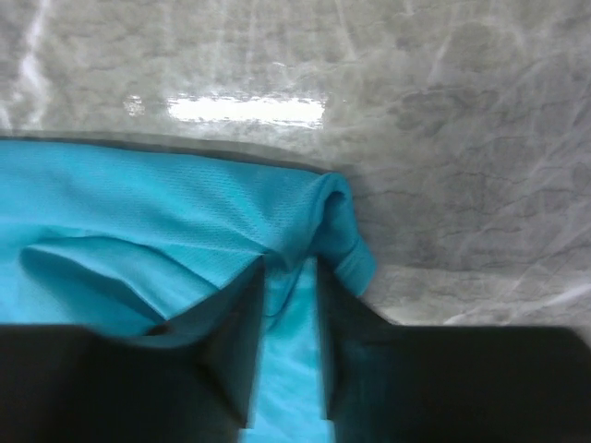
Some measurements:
* **the spot at x=206, y=278 range from camera (centimeters):** 17
* **camera depth of the spot at x=178, y=99 (centimeters):** 13
* **closer to viewer the spot at x=340, y=254 vs the spot at x=269, y=390:** spot at x=340, y=254
* **the spot at x=66, y=96 compared to the spot at x=519, y=53, nearer:** spot at x=519, y=53
* **the spot at x=368, y=214 range from camera (centimeters):** 14
